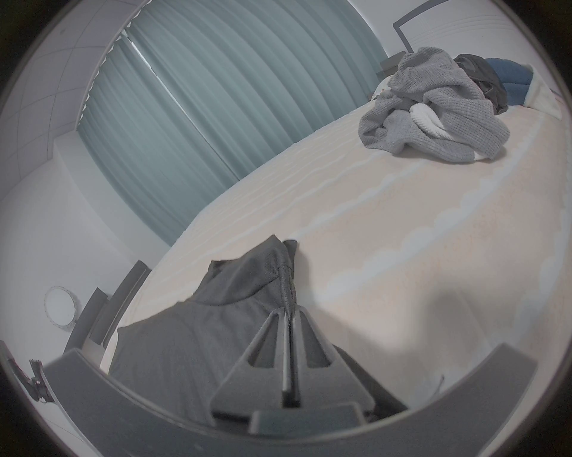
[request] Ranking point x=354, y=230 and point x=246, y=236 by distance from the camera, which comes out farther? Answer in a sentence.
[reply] Given point x=354, y=230 and point x=246, y=236, the farther one from the lens is point x=246, y=236.
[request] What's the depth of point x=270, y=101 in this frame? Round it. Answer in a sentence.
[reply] Point x=270, y=101 sits 98cm from the camera.
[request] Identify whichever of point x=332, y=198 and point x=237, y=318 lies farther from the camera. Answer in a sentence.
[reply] Ranking point x=332, y=198 and point x=237, y=318 by depth, the farther comes out as point x=332, y=198.
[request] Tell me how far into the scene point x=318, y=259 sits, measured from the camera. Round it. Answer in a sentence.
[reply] Point x=318, y=259 appears at a camera distance of 12cm.
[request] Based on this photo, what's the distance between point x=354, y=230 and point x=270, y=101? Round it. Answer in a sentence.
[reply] The actual distance between point x=354, y=230 and point x=270, y=101 is close to 132cm.
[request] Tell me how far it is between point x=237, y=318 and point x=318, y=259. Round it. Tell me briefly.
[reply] Straight-line distance, point x=237, y=318 to point x=318, y=259: 9cm.
